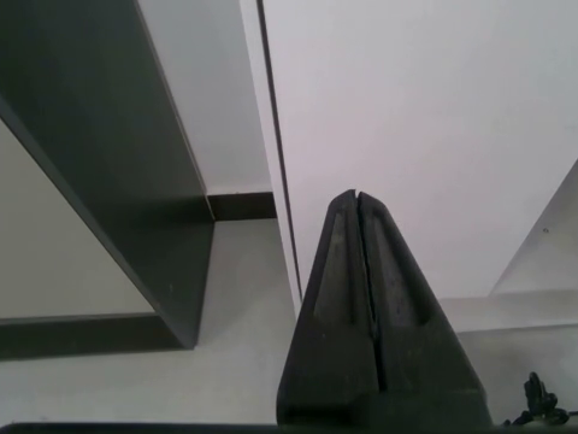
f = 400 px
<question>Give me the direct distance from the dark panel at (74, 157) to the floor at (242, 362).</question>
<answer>approx. 0.374 m</answer>
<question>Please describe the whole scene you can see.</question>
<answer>Your black gripper fingers point into the view from the bottom, in front of a large white panel. To the left is a dark grey structure with a pale surface beside it, and a light grey floor is visible below. A small dark object sits near the bottom right corner.</answer>
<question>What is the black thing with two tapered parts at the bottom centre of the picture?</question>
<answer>Your gripper's fingers</answer>
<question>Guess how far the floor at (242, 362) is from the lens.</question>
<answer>approx. 0.584 m</answer>
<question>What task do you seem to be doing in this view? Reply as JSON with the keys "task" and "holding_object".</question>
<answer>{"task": "unclear; the gripper is pointed toward pale panels and the floor", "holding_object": false}</answer>
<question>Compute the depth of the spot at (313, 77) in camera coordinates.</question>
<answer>approx. 0.248 m</answer>
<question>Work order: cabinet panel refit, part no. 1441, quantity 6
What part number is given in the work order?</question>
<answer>The part number is 1441.</answer>
